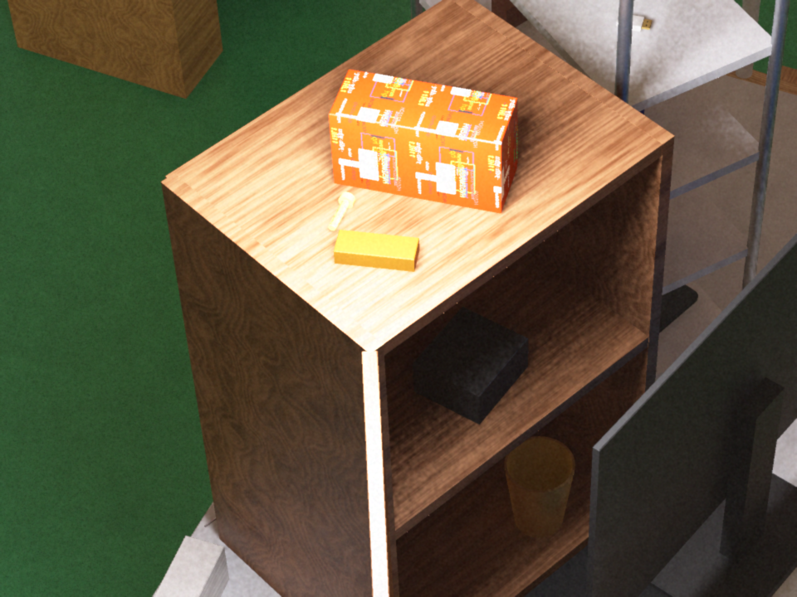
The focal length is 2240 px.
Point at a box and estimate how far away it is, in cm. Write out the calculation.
Pixel: (424, 140)
Edge pixels: (329, 124), (517, 157)
Size in the image = √((517 − 329)² + (157 − 124)²) = 191 px
Real size ≈ 18.5 cm
Depth = focal length × real size / size in the image = 2240 × 18.5 / 191 = 217.0 cm
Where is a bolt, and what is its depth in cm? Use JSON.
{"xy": [344, 204], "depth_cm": 217.6}
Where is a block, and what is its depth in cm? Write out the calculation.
Pixel: (376, 250)
Edge pixels: (335, 246), (417, 255)
Size in the image = √((417 − 335)² + (255 − 246)²) = 82 px
Real size ≈ 7.9 cm
Depth = focal length × real size / size in the image = 2240 × 7.9 / 82 = 215.8 cm
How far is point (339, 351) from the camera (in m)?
2.111
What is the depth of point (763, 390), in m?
2.435
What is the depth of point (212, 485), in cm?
259.0
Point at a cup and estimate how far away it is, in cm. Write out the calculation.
Pixel: (540, 484)
Edge pixels: (509, 492), (571, 481)
Size in the image = √((571 − 509)² + (492 − 481)²) = 63 px
Real size ≈ 7.3 cm
Depth = focal length × real size / size in the image = 2240 × 7.3 / 63 = 259.6 cm
